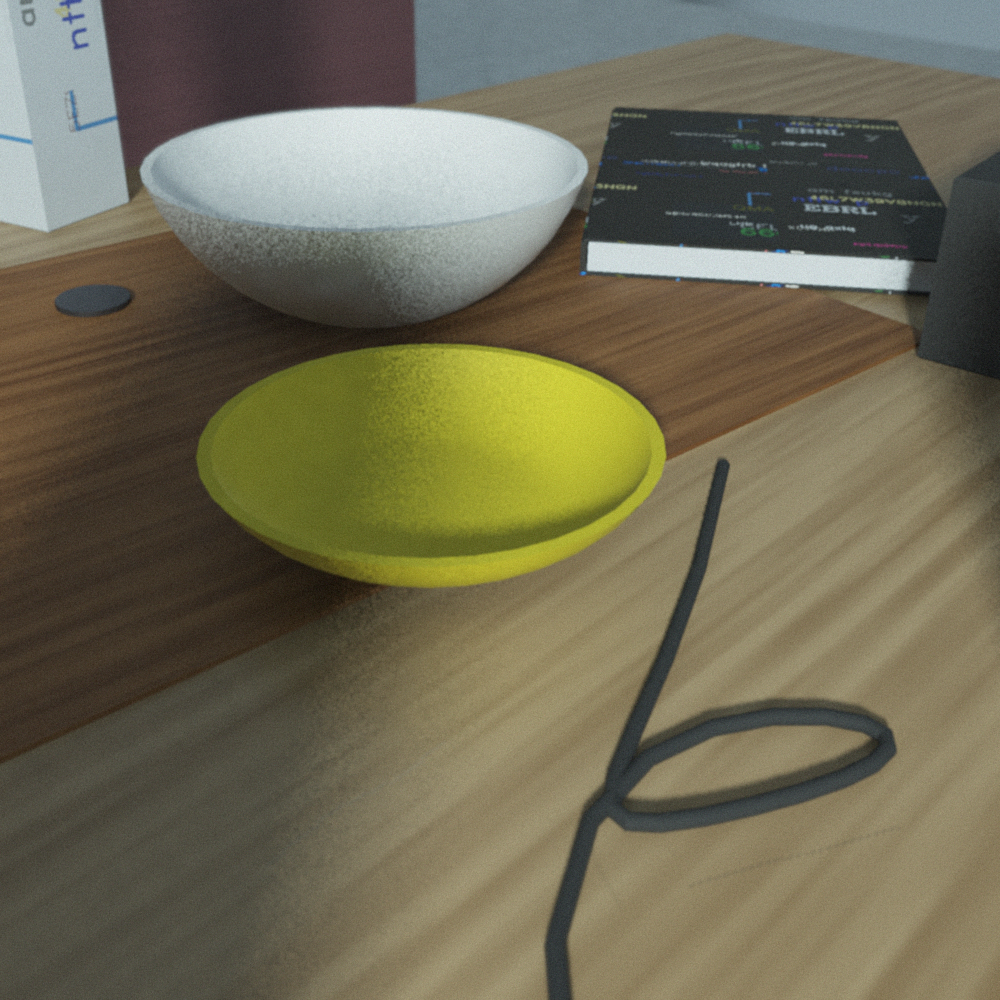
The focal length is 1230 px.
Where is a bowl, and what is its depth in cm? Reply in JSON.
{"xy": [431, 462], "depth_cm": 29.3}
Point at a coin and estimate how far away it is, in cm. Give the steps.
Location: (92, 300)
Opposite edges: (54, 300), (130, 300)
Size in the image = 130 - 54 = 76 px
Real size ≈ 2.3 cm
Distance = focal length * real size / size in the image = 1230 * 2.3 / 76 = 37.2 cm
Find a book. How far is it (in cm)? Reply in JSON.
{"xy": [763, 202], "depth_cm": 44.4}
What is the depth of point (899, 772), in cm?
21.3
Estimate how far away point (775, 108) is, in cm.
62.5
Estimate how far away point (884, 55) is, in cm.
423.8
